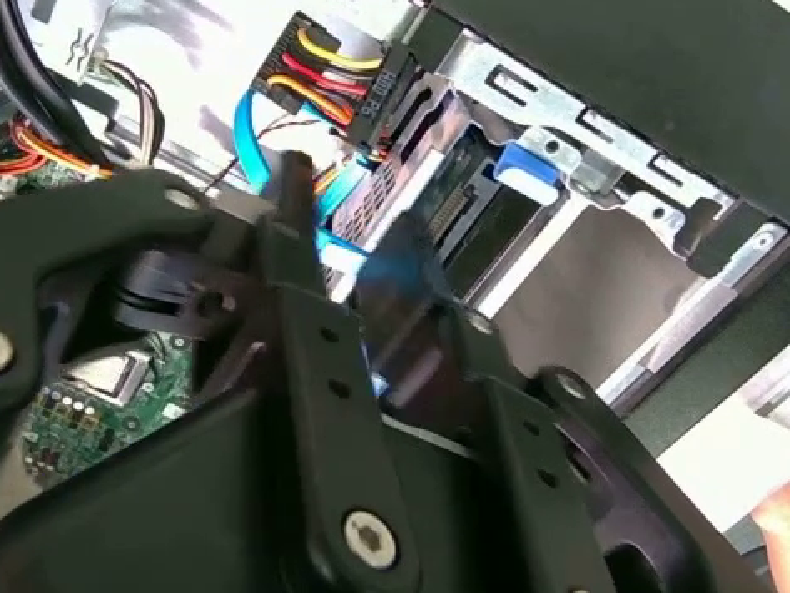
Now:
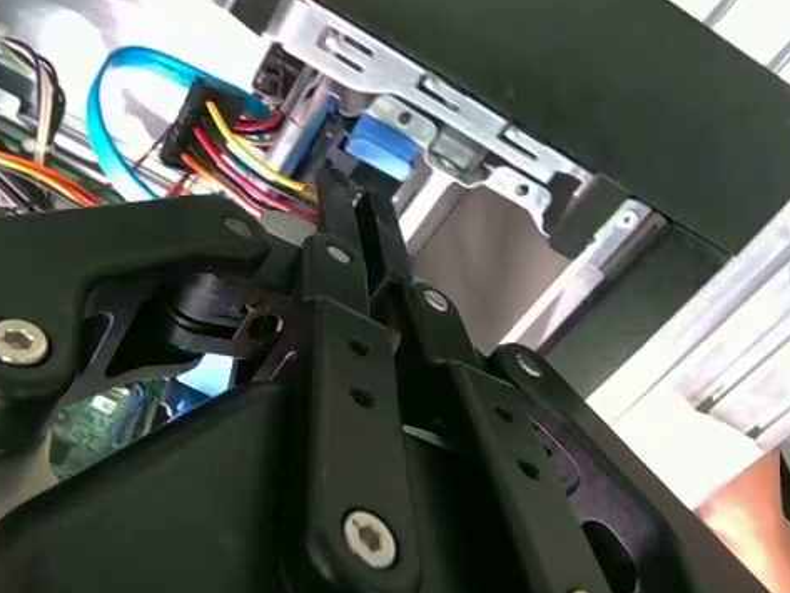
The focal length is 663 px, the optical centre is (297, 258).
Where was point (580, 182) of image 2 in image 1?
[721, 207]
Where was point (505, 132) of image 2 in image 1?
[654, 161]
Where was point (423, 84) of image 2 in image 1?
[582, 118]
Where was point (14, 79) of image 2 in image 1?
[102, 99]
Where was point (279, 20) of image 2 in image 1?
[451, 60]
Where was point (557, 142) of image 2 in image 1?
[705, 170]
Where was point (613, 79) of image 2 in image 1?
[767, 113]
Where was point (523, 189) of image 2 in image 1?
[659, 212]
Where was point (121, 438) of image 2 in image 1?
hidden
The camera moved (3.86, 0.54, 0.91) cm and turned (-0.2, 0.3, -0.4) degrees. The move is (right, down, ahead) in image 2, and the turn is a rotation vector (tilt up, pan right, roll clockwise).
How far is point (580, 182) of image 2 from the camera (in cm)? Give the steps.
In image 1: (721, 207)
Lens distortion: small
Corrected for the turn = (721, 207) rotated by (0.2, -0.3, 0.4) degrees = (717, 208)
Disparity in x = 717 - 580 = 137 px
Pixels from centre = 717 - 297 = 420 px
Depth = (focal length · move right - pixels from centre · move ahead) / disparity = (663 · 3.86 - 420 · 0.91) / 137 = (2559.18 - 382.2) / 137 = 2176.98 / 137 = 15.9 cm
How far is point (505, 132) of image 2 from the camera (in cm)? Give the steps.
In image 1: (654, 161)
Lens distortion: small
Corrected for the turn = (654, 161) rotated by (0.2, -0.3, 0.4) degrees = (650, 161)
Disparity in x = 650 - 505 = 145 px
Pixels from centre = 650 - 297 = 353 px
Depth = (focal length · move right - pixels from centre · move ahead) / disparity = (663 · 3.86 - 353 · 0.91) / 145 = (2559.18 - 321.23) / 145 = 2237.95 / 145 = 15.4 cm
